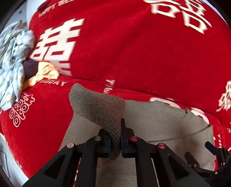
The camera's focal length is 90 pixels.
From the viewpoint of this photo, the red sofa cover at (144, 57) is 23.6 cm away.
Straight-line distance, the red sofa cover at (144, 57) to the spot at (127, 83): 11.1 cm.
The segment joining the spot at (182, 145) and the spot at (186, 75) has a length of 21.3 cm.
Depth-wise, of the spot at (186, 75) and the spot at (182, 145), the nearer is the spot at (182, 145).
